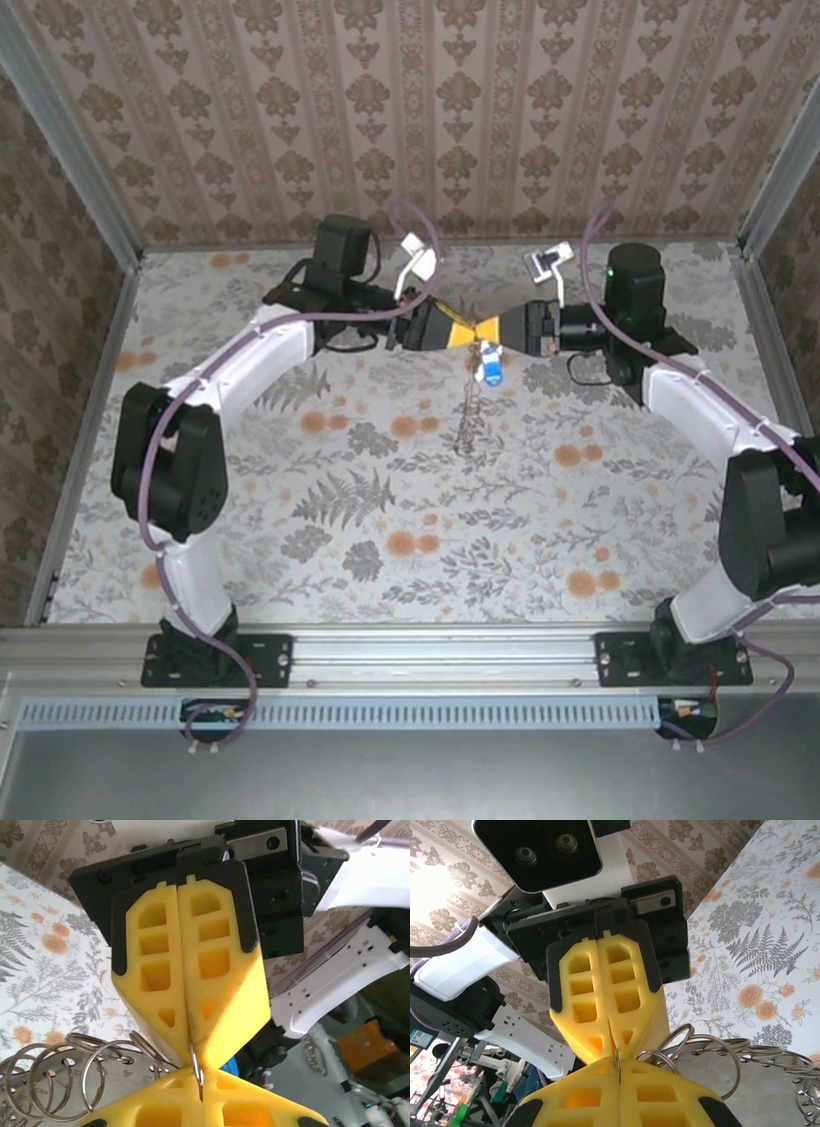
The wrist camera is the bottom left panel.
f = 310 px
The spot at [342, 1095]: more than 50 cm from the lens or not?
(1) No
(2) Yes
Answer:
2
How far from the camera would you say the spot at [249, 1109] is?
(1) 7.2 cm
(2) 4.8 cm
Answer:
1
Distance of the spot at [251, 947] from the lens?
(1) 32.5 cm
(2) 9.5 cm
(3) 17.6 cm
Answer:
2
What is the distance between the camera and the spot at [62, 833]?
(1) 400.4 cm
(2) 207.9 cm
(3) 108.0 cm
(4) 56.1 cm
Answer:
4
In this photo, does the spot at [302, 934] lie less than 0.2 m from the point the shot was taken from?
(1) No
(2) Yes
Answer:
2
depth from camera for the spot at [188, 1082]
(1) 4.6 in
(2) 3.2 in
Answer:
2
